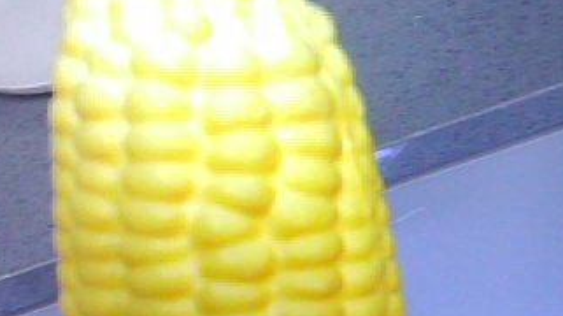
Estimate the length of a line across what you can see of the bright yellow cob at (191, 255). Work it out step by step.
True size ~ 3.9 cm
Edge pixels: (59, 272), (391, 231)
Size in pixels = sqrt((391 - 59)**2 + (272 - 231)**2) = 335 px
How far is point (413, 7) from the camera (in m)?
0.65
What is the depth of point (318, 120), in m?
0.09
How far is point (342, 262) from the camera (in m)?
0.10
